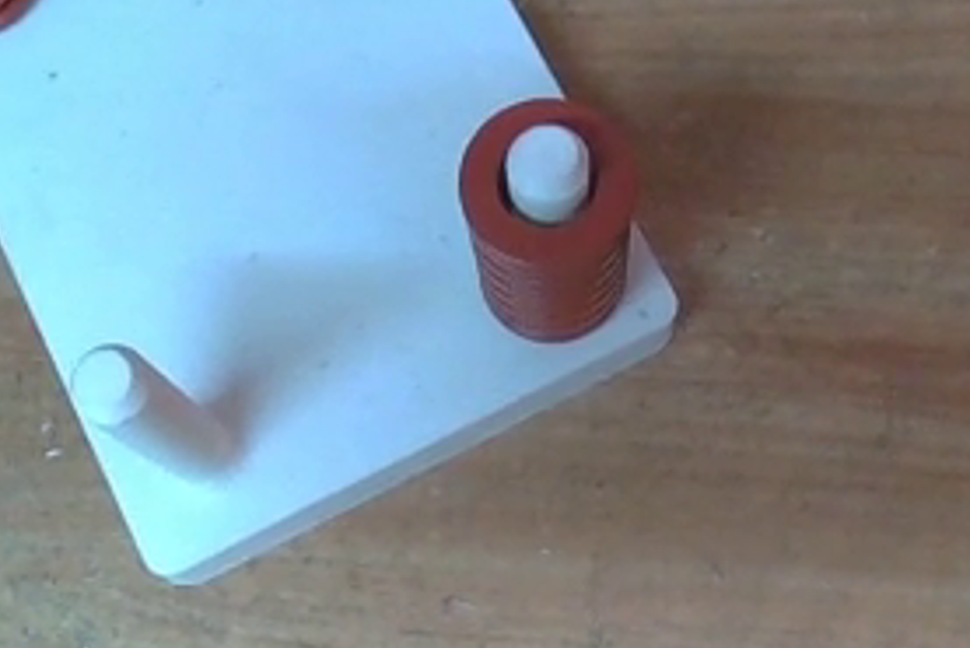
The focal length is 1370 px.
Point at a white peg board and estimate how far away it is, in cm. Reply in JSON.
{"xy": [211, 141], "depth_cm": 28.7}
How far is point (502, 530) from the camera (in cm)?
28.5
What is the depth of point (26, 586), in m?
0.290
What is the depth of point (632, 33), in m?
0.301
